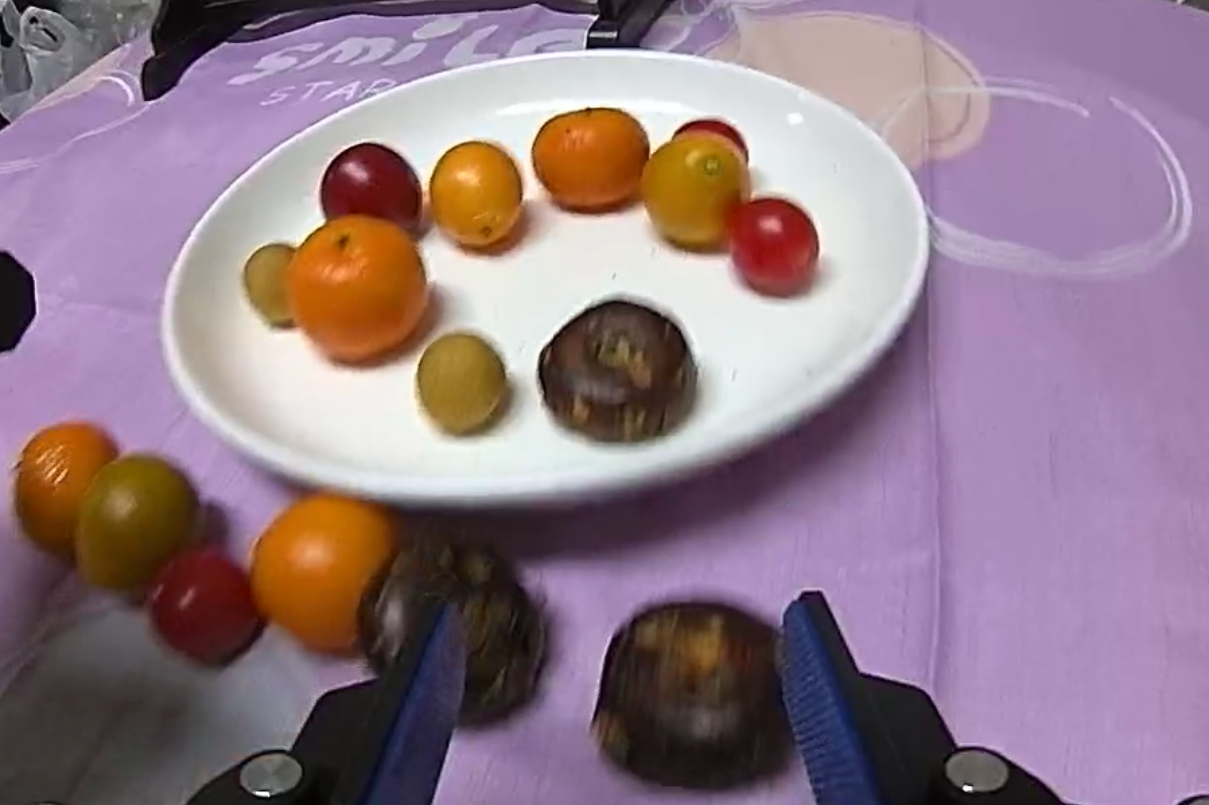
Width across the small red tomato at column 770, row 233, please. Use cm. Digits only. 2.8
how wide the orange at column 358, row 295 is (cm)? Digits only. 4.3
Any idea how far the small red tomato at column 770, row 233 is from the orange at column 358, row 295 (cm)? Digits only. 12.7
